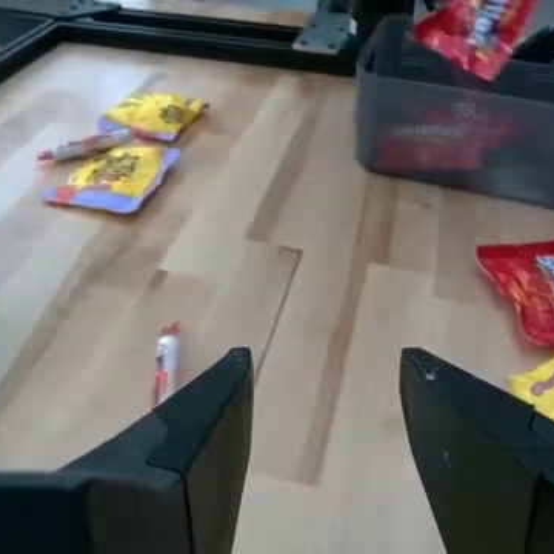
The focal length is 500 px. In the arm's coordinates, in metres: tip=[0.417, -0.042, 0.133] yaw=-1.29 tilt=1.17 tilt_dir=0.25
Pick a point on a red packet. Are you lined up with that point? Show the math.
Red packet: pixel (480, 28)
Spot straight below the gripper: below the picture
Gap right in the picture ≈ 0.118 m
Gap up in the picture ≈ 0.277 m
Picture right, in the arm's axes = (cos(yaw), sin(yaw)) = (cos(-1.29), sin(-1.29)) = (0.277, -0.961)
Picture up, in the arm's axes = (-sin(yaw), cos(yaw)) = (0.961, 0.277)
Move = gap right · picture right + gap up · picture up = 0.118 · (0.277, -0.961) + 0.277 · (0.961, 0.277) = (0.299, -0.037) m
Target = tip + move = (0.417, -0.042) + (0.299, -0.037) = (0.716, -0.079) m
Distance to move = √(0.299² + (-0.037)²) = 0.301 m
Lined up (within 0.02 m)? 0.301 ≥ 0.02, so no
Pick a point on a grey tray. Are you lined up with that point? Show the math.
Grey tray: pixel (494, 114)
Spot straight below the gripper: below the picture
Gap right in the picture ≈ 0.138 m
Gap up in the picture ≈ 0.259 m
Picture right, in the arm's axes = (cos(yaw), sin(yaw)) = (cos(-1.29), sin(-1.29)) = (0.277, -0.961)
Picture up, in the arm's axes = (-sin(yaw), cos(yaw)) = (0.961, 0.277)
Move = gap right · picture right + gap up · picture up = 0.138 · (0.277, -0.961) + 0.259 · (0.961, 0.277) = (0.287, -0.061) m
Target = tip + move = (0.417, -0.042) + (0.287, -0.061) = (0.704, -0.103) m
Distance to move = √(0.287² + (-0.061)²) = 0.293 m
Lined up (within 0.02 m)? 0.293 ≥ 0.02, so no
